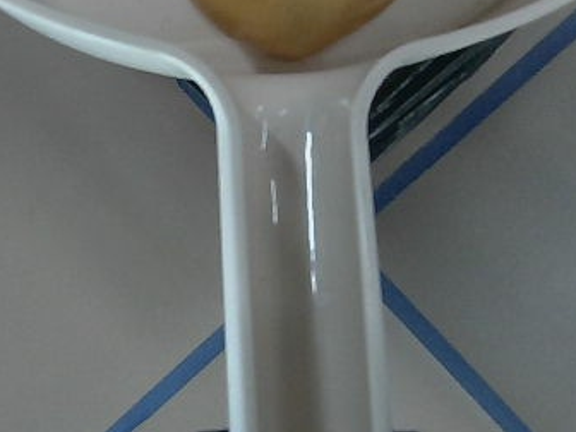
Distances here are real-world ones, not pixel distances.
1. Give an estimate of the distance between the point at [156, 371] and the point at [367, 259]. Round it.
0.26m
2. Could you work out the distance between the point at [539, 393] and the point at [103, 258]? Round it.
0.22m
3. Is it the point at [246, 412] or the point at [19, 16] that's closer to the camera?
the point at [246, 412]
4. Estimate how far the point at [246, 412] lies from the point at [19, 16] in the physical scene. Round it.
0.10m
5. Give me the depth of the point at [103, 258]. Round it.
0.38m
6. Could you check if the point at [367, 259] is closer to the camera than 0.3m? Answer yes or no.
yes
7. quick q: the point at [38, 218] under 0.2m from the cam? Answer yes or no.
no
